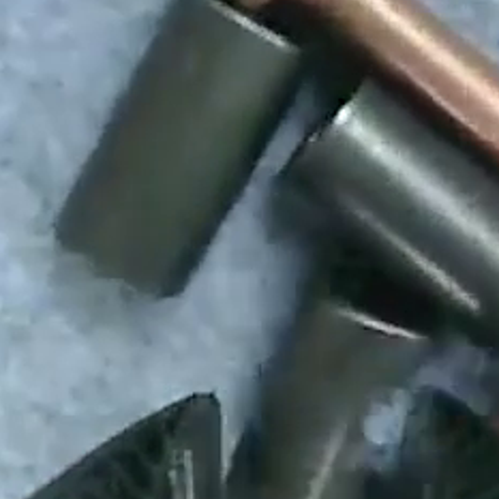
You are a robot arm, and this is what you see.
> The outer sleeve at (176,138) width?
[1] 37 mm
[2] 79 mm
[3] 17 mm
3
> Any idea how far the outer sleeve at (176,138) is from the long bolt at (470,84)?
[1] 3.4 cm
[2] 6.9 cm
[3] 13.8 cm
1
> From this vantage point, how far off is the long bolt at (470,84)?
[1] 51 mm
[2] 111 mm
2
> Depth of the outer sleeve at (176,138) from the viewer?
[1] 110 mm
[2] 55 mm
1
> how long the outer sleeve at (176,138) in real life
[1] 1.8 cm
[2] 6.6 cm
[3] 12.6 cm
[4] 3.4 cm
4
